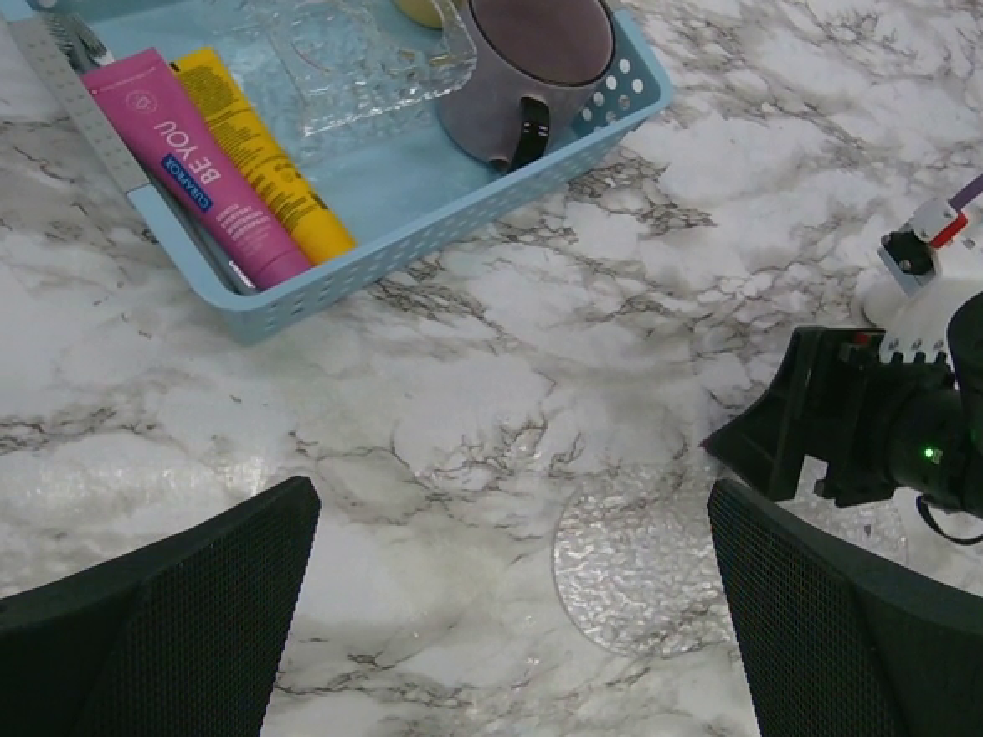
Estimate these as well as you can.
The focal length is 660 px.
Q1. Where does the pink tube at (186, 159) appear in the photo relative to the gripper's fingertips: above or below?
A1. Above

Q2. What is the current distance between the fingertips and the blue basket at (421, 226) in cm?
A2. 19.8 cm

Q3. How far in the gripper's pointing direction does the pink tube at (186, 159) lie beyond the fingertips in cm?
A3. 21.8 cm

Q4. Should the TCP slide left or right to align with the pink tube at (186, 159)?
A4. Left

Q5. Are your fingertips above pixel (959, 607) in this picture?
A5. Yes

